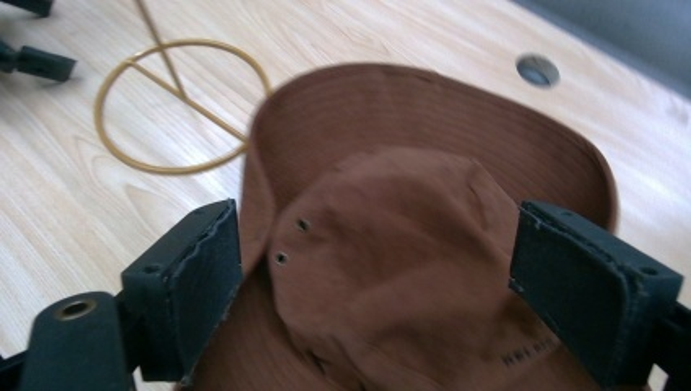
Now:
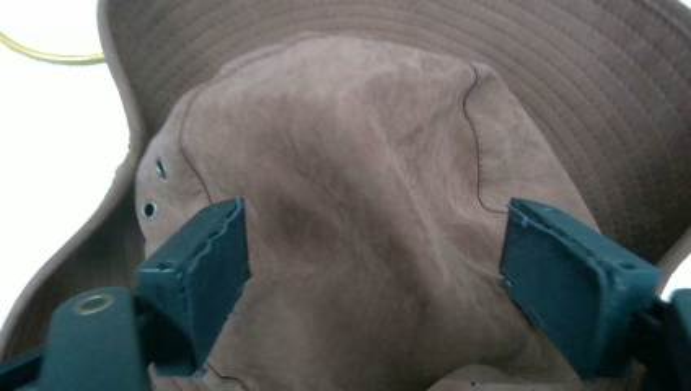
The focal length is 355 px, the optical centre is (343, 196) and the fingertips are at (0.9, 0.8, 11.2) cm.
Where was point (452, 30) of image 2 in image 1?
[438, 143]
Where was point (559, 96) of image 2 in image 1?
[512, 178]
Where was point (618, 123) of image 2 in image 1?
[550, 191]
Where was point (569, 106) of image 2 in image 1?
[519, 183]
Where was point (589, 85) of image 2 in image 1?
[528, 171]
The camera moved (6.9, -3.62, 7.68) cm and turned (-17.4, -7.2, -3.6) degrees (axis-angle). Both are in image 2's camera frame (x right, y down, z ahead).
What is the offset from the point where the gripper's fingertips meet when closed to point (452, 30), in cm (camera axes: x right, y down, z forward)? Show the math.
Match in image 1: (438, 143)
Lens distortion: small
Without the rotation = (438, 143) rotated by (17.4, 7.2, 3.6) degrees = (508, 27)
Disparity in x = 508 - 452 = 56 px
Pixels from centre = 508 - 343 = 165 px
Depth = (focal length · move right - pixels from centre · move ahead) / disparity = (355 · 6.9 - 165 · 7.68) / 56 = (2449.5 - 1267.2) / 56 = 1182.3 / 56 = 21.1 cm
Right of the camera = (x - centre x) · depth / focal length = (452 - 343) · 21.1 / 355 = 6.5 cm
Down from the camera = (y - centre y) · depth / focal length = (30 - 196) · 21.1 / 355 = -9.9 cm
Offset = (right, down, depth) - fingertips = (6.5, -9.9, 21.1) - (0.9, 0.8, 11.2) = (5.6, -10.7, 9.9) cm
Between the fingers? no
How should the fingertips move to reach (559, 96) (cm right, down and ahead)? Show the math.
Match in image 1: (512, 178)
Lens distortion: small
Without the rotation = (512, 178) rotated by (17.4, 7.2, 3.6) degrees = (588, 73)
Disparity in x = 588 - 559 = 29 px
Pixels from centre = 588 - 343 = 245 px
Depth = (focal length · move right - pixels from centre · move ahead) / disparity = (355 · 6.9 - 245 · 7.68) / 29 = (2449.5 - 1881.6) / 29 = 567.9 / 29 = 19.6 cm
Right of the camera = (x - centre x) · depth / focal length = (559 - 343) · 19.6 / 355 = 11.9 cm
Down from the camera = (y - centre y) · depth / focal length = (96 - 196) · 19.6 / 355 = -5.5 cm
Offset = (right, down, depth) - fingertips = (11.9, -5.5, 19.6) - (0.9, 0.8, 11.2) = (11.0, -6.3, 8.4) cm
Between the fingers? no
